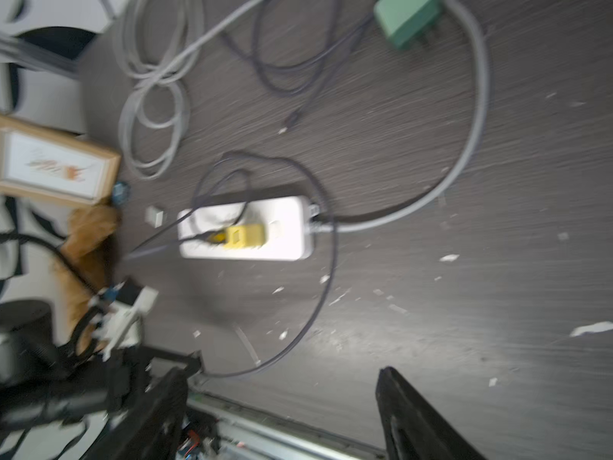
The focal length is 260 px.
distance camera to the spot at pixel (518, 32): 23cm
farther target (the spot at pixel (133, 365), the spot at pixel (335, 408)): the spot at pixel (335, 408)
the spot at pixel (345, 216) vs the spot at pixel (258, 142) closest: the spot at pixel (345, 216)
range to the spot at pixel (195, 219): 40cm
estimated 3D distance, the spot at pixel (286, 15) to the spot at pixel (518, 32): 25cm
